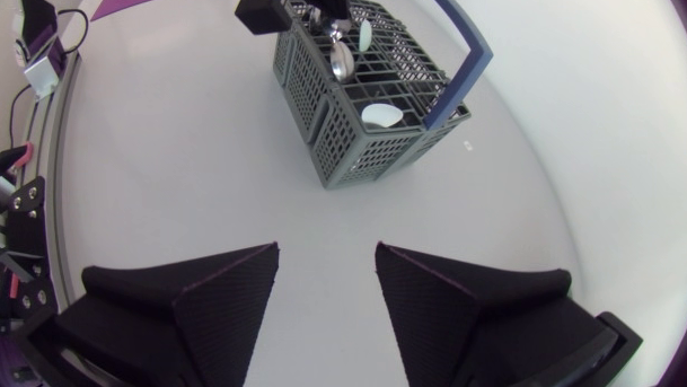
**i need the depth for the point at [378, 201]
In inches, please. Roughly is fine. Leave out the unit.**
12

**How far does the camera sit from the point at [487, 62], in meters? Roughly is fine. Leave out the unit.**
0.15

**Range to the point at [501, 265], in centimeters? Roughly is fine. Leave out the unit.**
34

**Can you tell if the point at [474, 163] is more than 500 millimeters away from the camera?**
No.

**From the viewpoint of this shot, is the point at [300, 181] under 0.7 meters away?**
Yes.

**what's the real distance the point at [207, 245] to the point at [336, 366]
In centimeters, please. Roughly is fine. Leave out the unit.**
18

